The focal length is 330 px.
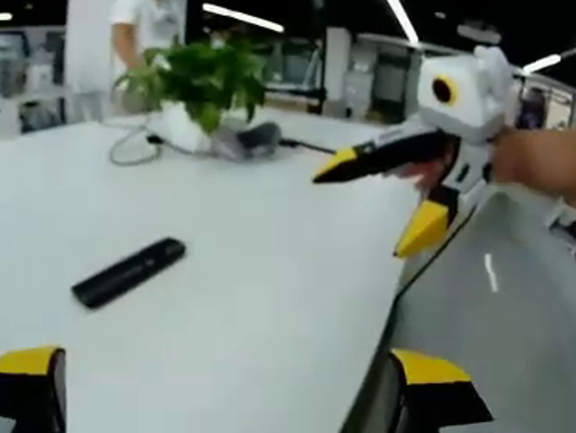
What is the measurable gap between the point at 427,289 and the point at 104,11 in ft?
9.03

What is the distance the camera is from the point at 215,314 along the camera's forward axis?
0.30 meters

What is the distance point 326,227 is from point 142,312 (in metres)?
0.30

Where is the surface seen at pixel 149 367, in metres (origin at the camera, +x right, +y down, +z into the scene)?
(-0.107, 0.127, 0.234)

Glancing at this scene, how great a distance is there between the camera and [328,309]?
1.092 feet

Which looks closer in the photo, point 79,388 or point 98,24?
point 79,388

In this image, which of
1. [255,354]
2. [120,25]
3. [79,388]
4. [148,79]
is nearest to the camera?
[79,388]

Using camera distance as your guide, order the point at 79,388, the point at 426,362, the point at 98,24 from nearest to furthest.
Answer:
the point at 426,362, the point at 79,388, the point at 98,24

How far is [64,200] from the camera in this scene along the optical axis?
464 mm

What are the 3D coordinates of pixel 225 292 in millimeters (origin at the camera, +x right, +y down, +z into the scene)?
(-64, 81, 338)

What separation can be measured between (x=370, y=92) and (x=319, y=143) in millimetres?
3528

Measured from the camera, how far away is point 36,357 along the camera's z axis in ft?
0.25

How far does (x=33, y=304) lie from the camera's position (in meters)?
0.25

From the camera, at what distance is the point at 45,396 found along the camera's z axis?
6.3cm

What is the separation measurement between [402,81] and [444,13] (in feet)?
3.87

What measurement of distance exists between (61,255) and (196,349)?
0.22m

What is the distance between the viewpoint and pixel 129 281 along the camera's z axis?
313 mm

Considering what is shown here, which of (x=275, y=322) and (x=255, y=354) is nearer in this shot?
(x=255, y=354)

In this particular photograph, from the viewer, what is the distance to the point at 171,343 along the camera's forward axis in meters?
0.26

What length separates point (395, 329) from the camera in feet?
1.03

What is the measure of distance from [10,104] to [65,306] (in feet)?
8.83

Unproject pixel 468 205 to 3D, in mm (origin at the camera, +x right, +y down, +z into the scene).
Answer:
(150, -6, 243)

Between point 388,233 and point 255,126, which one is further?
point 255,126
